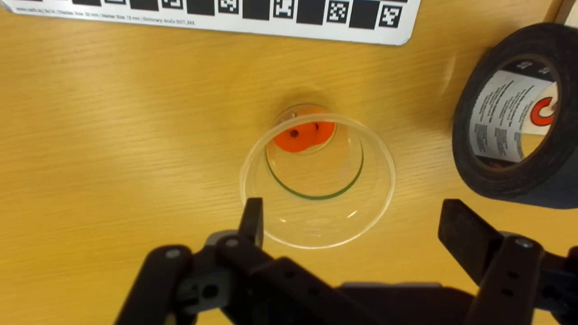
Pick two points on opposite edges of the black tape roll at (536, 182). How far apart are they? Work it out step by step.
Actual span ≈ 12.2 cm
Opposite edges: (515, 32), (515, 201)
Span in the image = 201 - 32 = 169 px
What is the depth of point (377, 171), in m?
0.313
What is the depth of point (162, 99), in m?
0.280
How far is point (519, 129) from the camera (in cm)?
27.9
